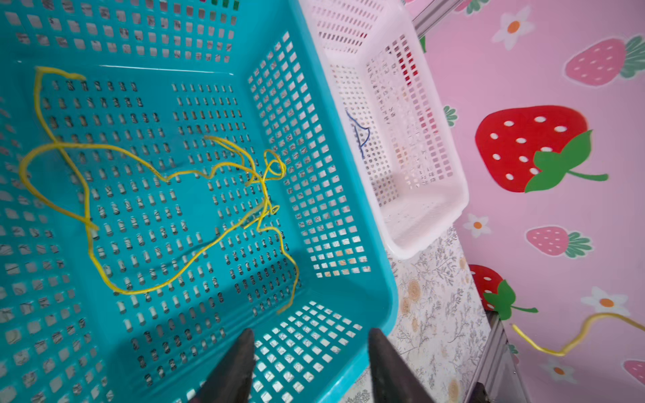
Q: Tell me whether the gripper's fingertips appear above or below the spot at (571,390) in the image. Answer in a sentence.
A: The gripper's fingertips appear above the spot at (571,390) in the image.
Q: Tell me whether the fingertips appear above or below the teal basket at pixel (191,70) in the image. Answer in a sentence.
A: The fingertips appear below the teal basket at pixel (191,70) in the image.
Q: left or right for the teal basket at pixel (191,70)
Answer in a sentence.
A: With respect to the fingers, the teal basket is located on the left.
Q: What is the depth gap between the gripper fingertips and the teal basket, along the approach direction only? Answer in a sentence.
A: Counting only the direction the gripper points, the teal basket is ahead of the jaw tips by 23.0 cm.
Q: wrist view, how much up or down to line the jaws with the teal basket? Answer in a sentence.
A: The gripper's vertical error to the teal basket, expressed in its own frame, is 10.6 cm up.
